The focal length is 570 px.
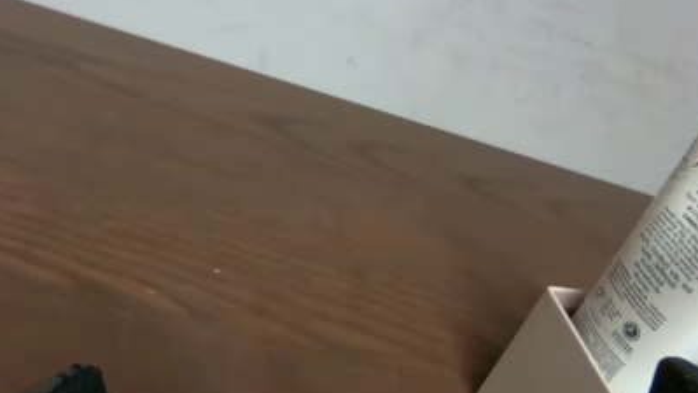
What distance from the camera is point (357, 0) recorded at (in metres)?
0.565

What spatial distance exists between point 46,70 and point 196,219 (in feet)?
0.717

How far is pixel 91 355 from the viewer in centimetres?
27.8

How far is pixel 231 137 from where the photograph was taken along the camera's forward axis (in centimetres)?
48.6

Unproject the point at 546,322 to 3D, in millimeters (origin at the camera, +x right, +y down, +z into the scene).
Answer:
(95, 61, 272)

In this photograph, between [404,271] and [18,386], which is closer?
[18,386]

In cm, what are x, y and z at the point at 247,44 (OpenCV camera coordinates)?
(-10.6, -15.9, 59.5)

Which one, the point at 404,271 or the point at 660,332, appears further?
the point at 404,271

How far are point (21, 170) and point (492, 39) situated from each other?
44.0 cm

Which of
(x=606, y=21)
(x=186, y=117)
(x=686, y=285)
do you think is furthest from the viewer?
(x=606, y=21)

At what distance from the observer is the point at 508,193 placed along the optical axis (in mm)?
556

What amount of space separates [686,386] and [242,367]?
0.814 feet

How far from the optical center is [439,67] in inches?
23.56

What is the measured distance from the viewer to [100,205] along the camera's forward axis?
14.46 inches

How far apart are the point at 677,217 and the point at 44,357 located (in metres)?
0.289

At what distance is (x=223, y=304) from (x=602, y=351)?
202 mm

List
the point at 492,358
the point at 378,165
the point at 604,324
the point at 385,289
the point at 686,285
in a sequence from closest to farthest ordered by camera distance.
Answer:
the point at 686,285 < the point at 604,324 < the point at 492,358 < the point at 385,289 < the point at 378,165

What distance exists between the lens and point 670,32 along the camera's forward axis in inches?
22.35

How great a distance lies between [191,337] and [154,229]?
9.0 cm

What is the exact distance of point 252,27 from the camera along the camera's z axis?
585mm

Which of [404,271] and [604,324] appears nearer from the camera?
[604,324]

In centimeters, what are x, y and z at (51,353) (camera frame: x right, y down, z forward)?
(-14.1, 7.5, 27.3)

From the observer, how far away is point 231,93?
0.550 metres
